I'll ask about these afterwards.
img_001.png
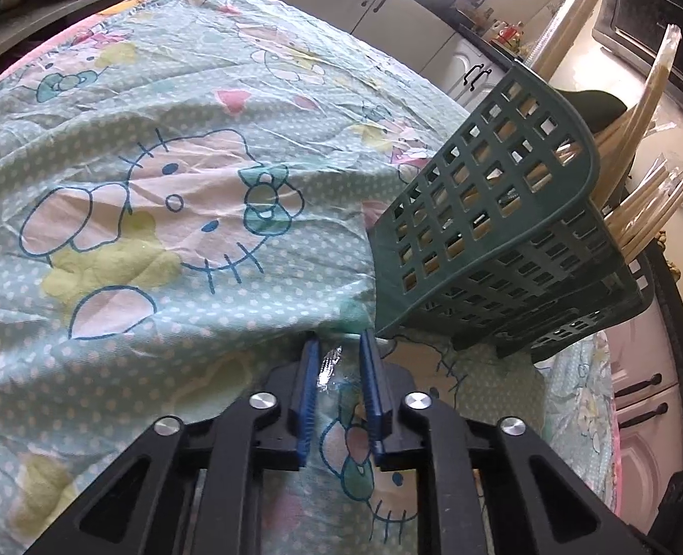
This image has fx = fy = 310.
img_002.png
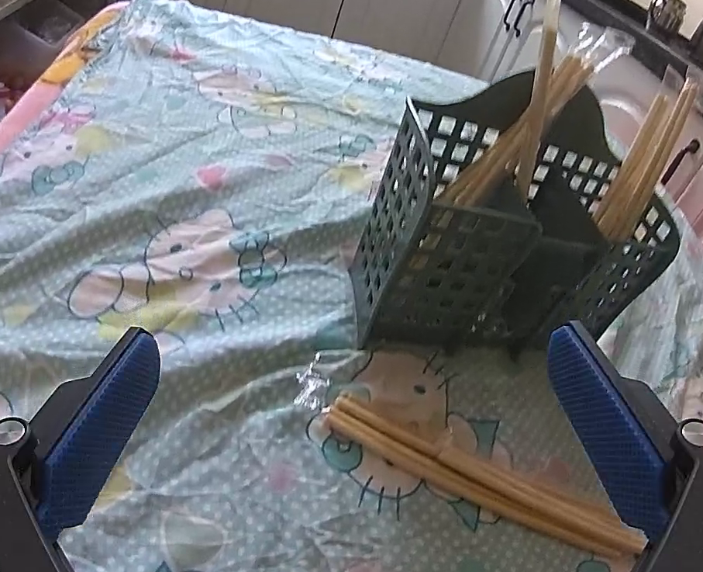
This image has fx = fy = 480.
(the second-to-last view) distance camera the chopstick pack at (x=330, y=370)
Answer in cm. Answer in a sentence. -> It's roughly 11.7 centimetres from the lens.
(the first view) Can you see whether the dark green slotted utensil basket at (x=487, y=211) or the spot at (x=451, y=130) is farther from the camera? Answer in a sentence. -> The spot at (x=451, y=130) is farther.
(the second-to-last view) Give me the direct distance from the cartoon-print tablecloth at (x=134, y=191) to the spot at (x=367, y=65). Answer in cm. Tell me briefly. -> Looks like 32.9 centimetres.
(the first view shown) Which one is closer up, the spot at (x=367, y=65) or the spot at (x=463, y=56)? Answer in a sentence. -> It's the spot at (x=367, y=65).
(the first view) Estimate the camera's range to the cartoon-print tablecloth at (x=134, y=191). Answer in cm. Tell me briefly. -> Estimated at 10.6 centimetres.
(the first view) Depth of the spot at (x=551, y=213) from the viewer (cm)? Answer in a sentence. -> Its depth is about 7.6 centimetres.
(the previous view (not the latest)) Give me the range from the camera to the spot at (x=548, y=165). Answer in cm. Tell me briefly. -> Maybe 7.9 centimetres.
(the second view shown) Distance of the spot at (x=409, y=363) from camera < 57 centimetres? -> Yep
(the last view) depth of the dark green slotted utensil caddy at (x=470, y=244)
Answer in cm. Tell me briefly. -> Somewhere near 22.2 centimetres.
